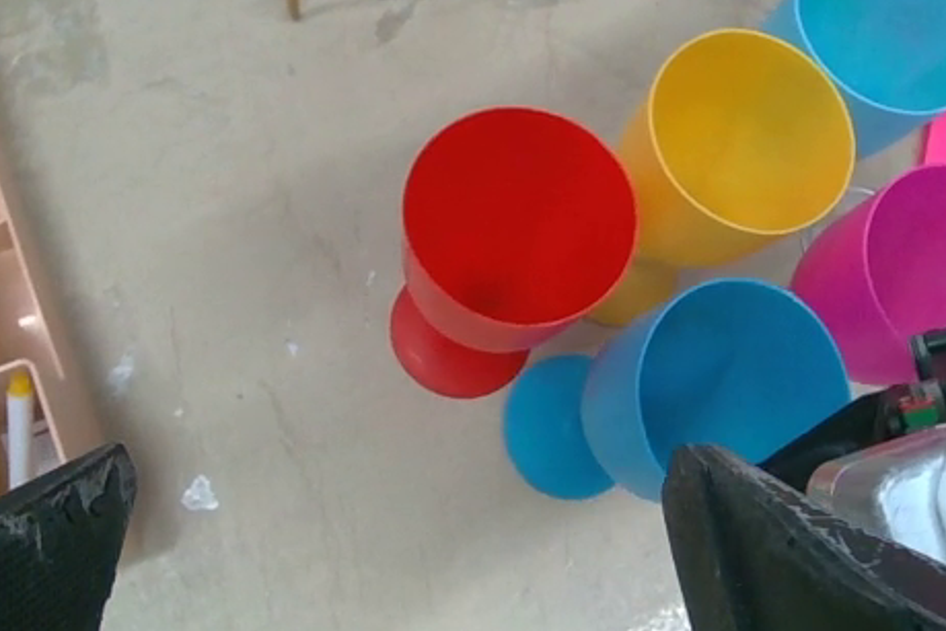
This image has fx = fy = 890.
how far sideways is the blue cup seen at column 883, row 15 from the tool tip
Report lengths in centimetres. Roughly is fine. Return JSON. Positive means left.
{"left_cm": -19}
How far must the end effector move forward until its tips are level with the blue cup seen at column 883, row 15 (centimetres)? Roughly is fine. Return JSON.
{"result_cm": 28}
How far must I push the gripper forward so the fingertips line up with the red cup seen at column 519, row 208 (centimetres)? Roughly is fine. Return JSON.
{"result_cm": 20}
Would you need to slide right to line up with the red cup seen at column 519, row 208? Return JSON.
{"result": true}
